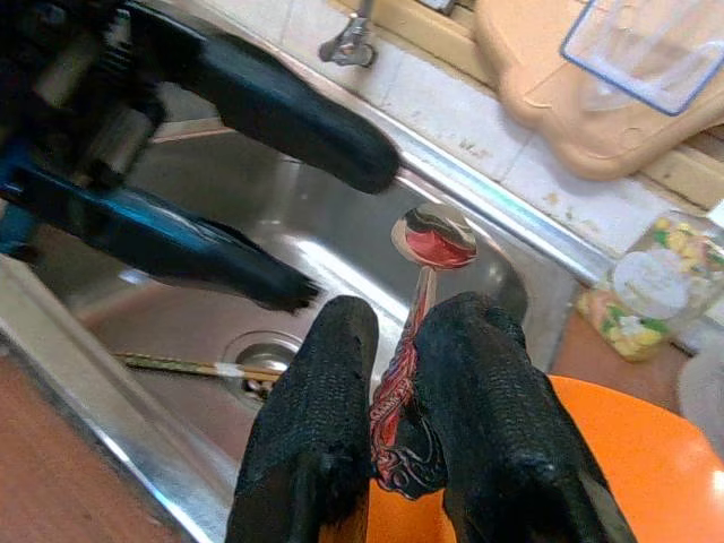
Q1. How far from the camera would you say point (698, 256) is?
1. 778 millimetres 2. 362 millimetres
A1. 2. 362 millimetres

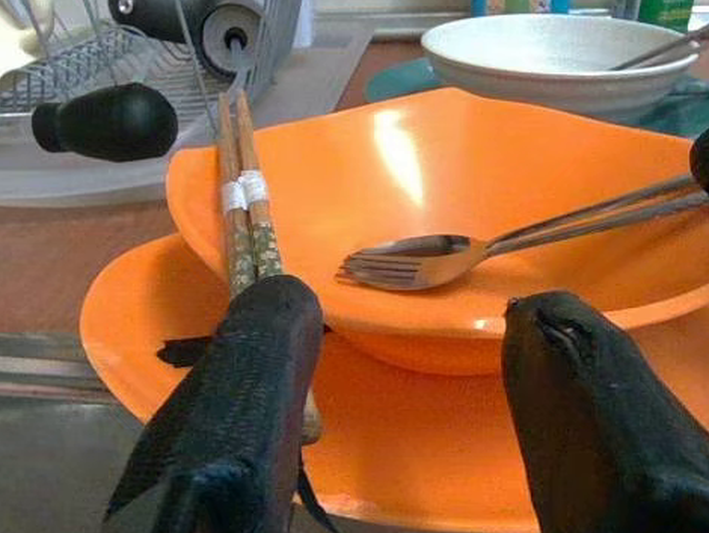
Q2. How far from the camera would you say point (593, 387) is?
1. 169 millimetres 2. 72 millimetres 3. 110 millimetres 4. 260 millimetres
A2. 2. 72 millimetres

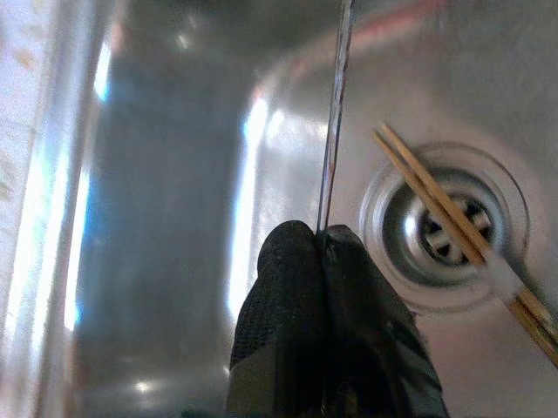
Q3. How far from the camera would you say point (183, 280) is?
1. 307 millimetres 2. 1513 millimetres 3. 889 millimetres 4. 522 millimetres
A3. 1. 307 millimetres

